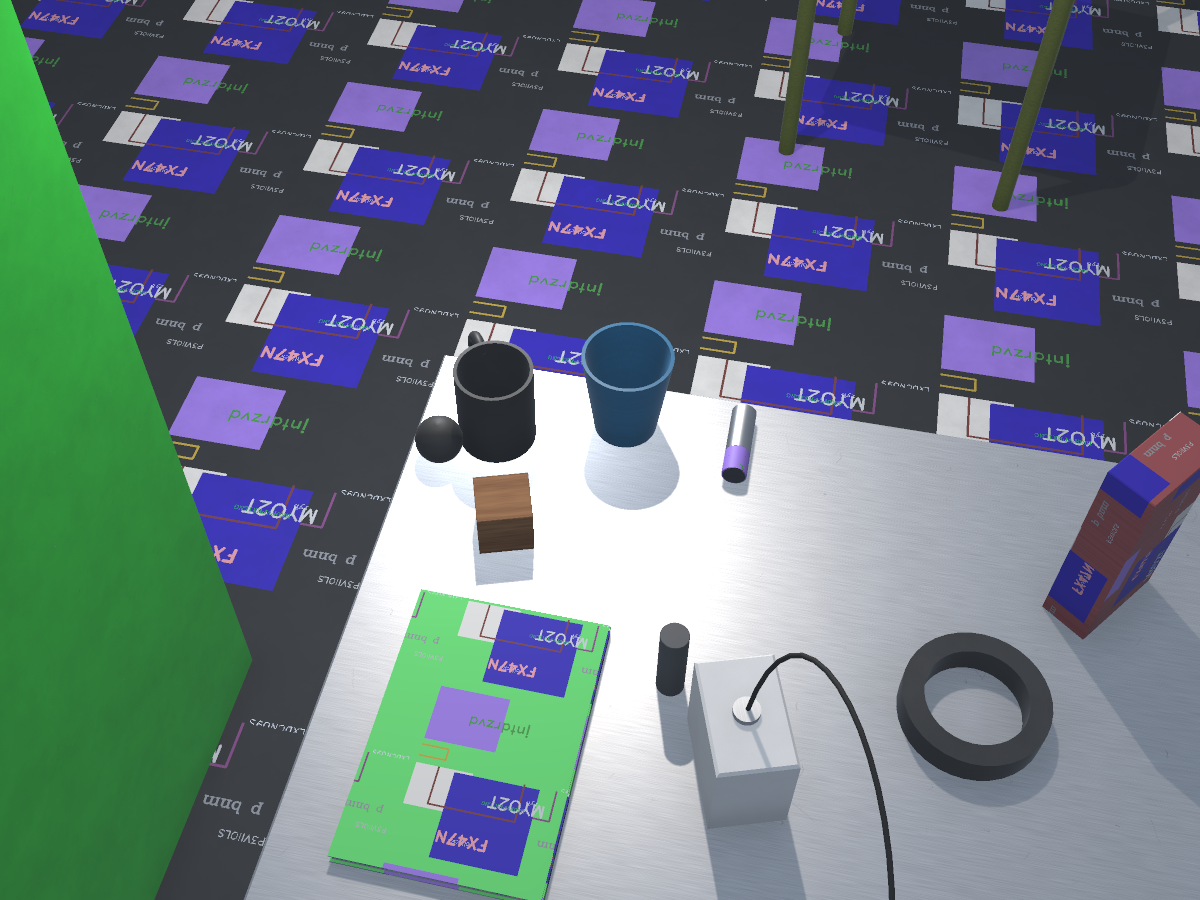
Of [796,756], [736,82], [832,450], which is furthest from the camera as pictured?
[736,82]

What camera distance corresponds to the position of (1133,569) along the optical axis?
1022mm

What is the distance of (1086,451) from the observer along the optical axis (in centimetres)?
204.3

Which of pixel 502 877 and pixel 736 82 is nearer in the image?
pixel 502 877

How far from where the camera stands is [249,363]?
213.1 cm

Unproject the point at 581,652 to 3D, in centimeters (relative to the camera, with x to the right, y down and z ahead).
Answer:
(-1.4, 15.2, 104.3)

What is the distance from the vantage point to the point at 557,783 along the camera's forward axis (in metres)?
0.98

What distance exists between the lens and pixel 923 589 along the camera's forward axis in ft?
3.59

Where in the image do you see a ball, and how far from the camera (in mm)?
(439, 439), 1136 mm

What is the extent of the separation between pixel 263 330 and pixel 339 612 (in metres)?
0.54

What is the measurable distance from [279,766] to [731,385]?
2.839ft

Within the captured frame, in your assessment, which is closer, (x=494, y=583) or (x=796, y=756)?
(x=796, y=756)

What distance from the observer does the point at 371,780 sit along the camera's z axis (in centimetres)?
97.7

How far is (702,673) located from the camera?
94.8 cm

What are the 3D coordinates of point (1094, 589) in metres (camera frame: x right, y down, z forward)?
(0.363, 0.102, 1.024)

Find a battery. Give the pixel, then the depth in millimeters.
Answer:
(739, 443), 1156 millimeters

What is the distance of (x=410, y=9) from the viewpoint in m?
2.71

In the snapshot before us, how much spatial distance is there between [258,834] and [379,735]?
2.478 feet

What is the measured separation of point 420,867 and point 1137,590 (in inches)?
23.21
